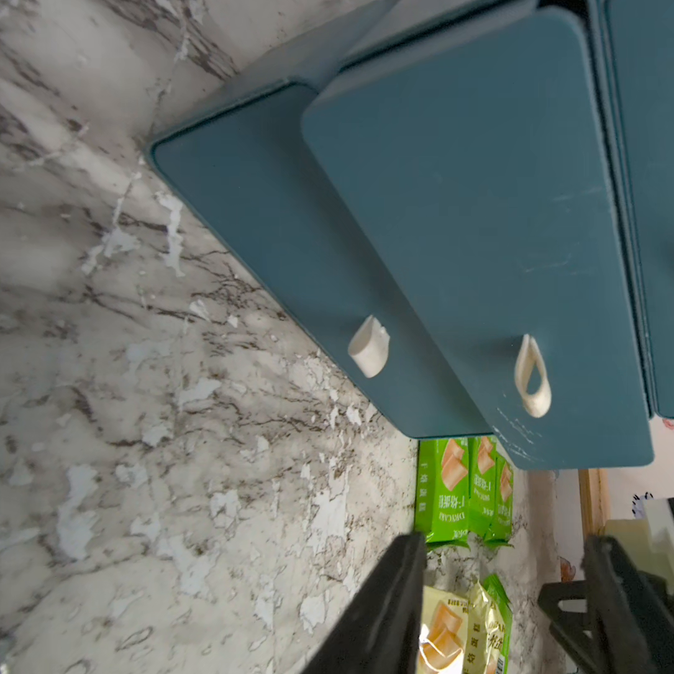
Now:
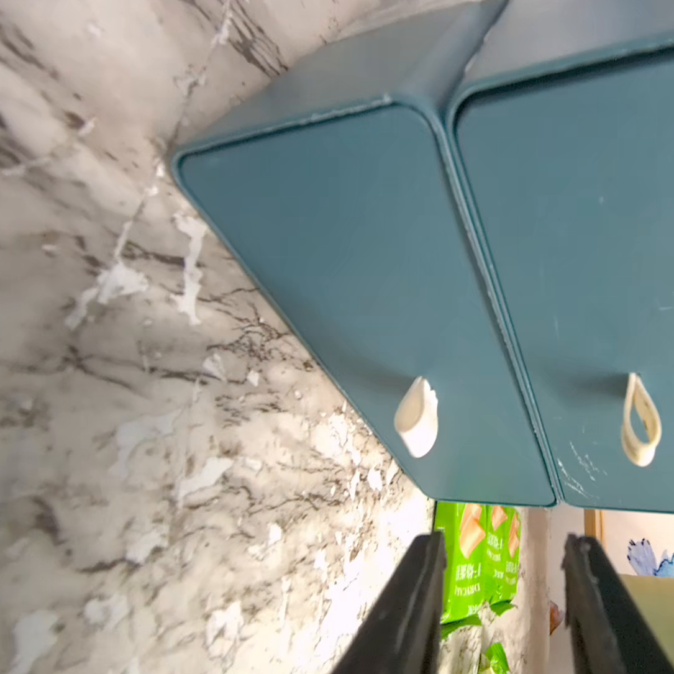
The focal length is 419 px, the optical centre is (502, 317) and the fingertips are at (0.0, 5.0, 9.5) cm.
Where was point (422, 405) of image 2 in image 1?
[370, 334]
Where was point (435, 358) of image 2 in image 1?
[376, 302]
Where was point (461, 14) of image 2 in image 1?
[368, 10]
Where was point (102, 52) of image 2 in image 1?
[89, 74]
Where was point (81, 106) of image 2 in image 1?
[77, 114]
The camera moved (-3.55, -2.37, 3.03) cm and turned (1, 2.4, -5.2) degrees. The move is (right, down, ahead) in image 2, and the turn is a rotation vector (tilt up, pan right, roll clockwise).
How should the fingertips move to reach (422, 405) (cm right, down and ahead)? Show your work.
In image 1: (370, 334)
Lens distortion: small
Corrected for the turn = (370, 334) rotated by (-1, -2.4, 5.2) degrees = (349, 329)
Parallax in y = 329 - 405 = -76 px
Pixels from centre = 329 - 317 = 12 px
Depth = (focal length * move down - pixels from centre * move ahead) / parallax = (419 * (-2.37) - 12 * 3.03) / (-76) = (-993.03 - 36.36) / (-76) = -1029.39 / (-76) = 13.5 cm
Right of the camera ≈ -2.6 cm
Down from the camera ≈ 2.7 cm
Offset = (right, down, depth) - fingertips = (-2.6, 2.7, 13.5) - (0.0, 5.0, 9.5) = (-2.6, -2.3, 4.0) cm
Is that point where the fingertips would close? no
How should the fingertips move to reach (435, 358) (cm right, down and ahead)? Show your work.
In image 1: (376, 302)
Lens distortion: small
Corrected for the turn = (376, 302) rotated by (-1, -2.4, 5.2) degrees = (358, 297)
Parallax in x = 358 - 435 = -77 px
Pixels from centre = 358 - 502 = -144 px
Depth = (focal length * move right - pixels from centre * move ahead) / parallax = (419 * (-3.55) - (-144) * 3.03) / (-77) = (-1487.45 - (-436.32)) / (-77) = -1051.13 / (-77) = 13.7 cm
Right of the camera = (x - centre x) * depth / focal length = (435 - 502) * 13.7 / 419 = -2.2 cm
Down from the camera = (y - centre y) * depth / focal length = (358 - 317) * 13.7 / 419 = 1.3 cm
Offset = (right, down, depth) - fingertips = (-2.2, 1.3, 13.7) - (0.0, 5.0, 9.5) = (-2.2, -3.7, 4.2) cm
Is that point where the fingertips would close? no
